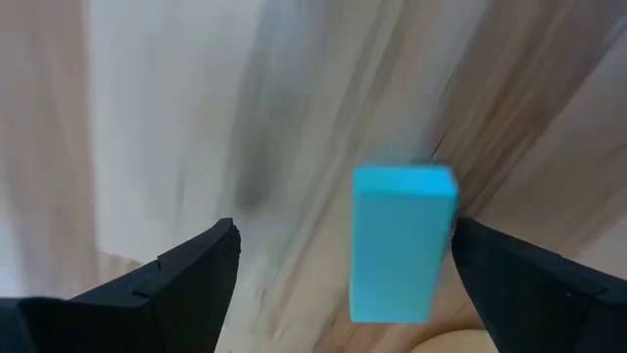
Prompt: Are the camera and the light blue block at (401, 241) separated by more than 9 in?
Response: no

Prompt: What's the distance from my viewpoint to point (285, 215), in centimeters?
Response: approximately 11.5 cm

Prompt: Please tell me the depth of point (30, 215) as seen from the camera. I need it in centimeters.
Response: approximately 12.4 cm

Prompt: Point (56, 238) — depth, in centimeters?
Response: approximately 13.1 cm

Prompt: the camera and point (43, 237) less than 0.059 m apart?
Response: no

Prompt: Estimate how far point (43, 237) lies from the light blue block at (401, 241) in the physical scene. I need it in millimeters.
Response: approximately 144 mm

